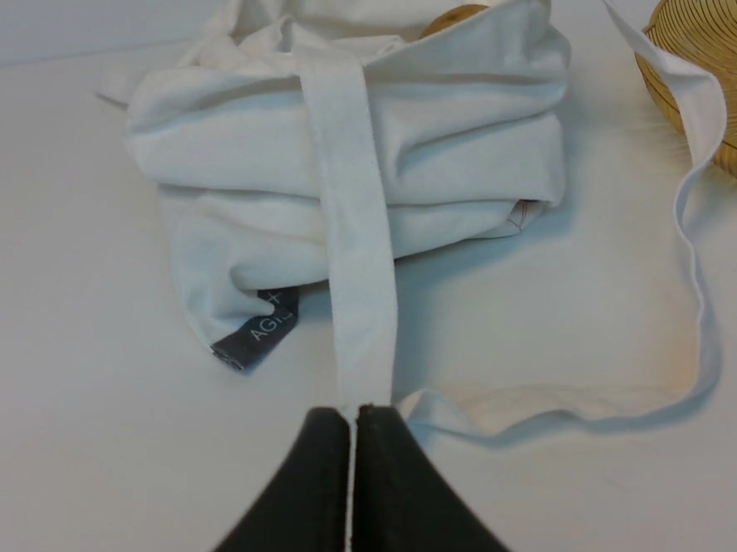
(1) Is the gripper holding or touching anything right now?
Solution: It appears to be at the end of a white fabric strap, with the strap between its dark fingers.
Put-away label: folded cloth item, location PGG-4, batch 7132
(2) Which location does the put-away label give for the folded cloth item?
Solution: PGG-4
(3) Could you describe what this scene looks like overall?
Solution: A crumpled piece of white fabric with long straps lies on a pale surface. Part of a round, woven-looking tan item shows at the upper right, and dark gripper fingers reach in from the bottom.
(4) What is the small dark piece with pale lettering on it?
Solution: It is a fabric label attached to the white cloth.
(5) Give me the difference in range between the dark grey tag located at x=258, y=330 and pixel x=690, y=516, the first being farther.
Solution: 6.9 cm
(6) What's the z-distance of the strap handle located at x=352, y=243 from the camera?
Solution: 29.0 cm
